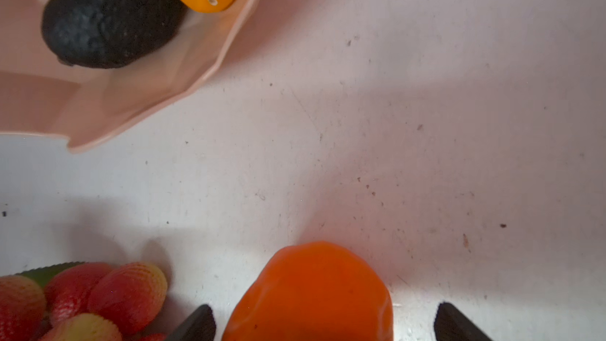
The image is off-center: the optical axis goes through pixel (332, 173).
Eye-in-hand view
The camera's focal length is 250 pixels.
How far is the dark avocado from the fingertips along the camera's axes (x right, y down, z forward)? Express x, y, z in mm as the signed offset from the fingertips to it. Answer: [-115, -137, 41]
